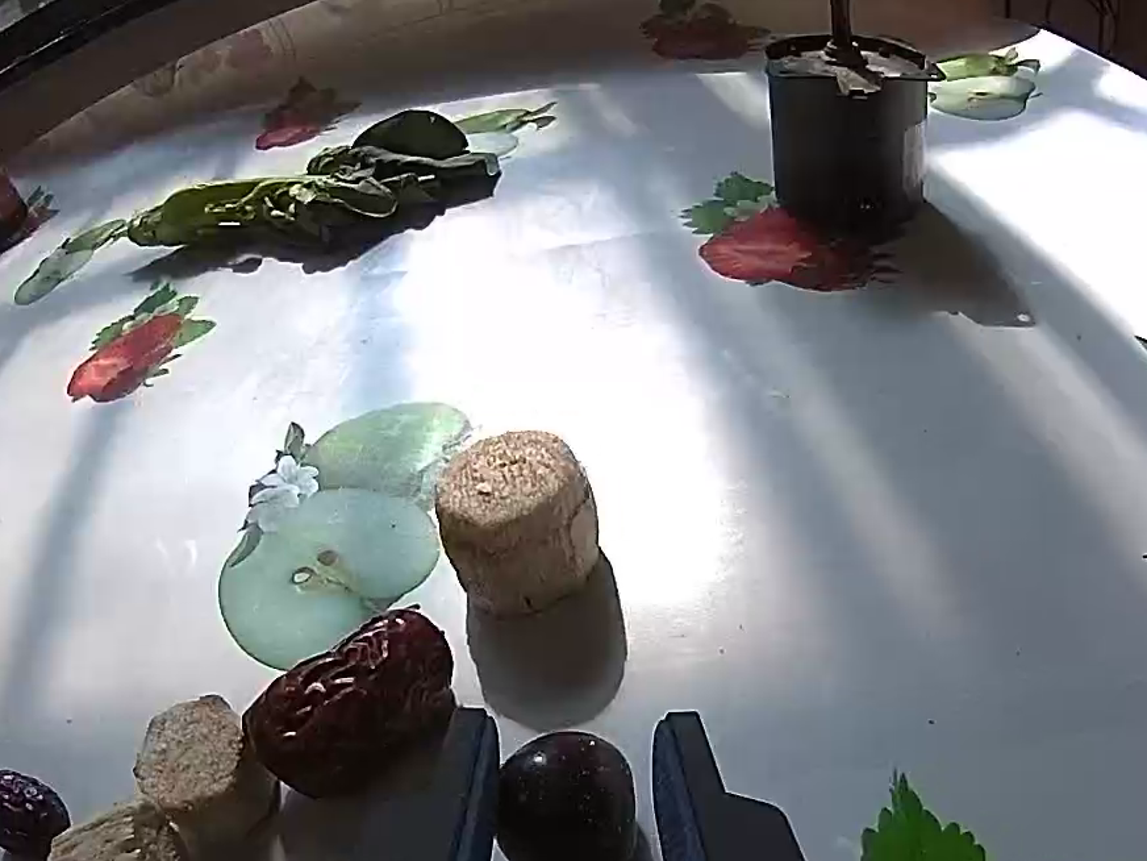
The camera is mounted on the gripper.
Question: Would the dark date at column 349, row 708 have to move rightward in the picture to reach its centre?
Answer: yes

Question: Rotate the picture 90 degrees anticlockwise: which edge, top or bottom, is the dark date now closer to?
Answer: bottom

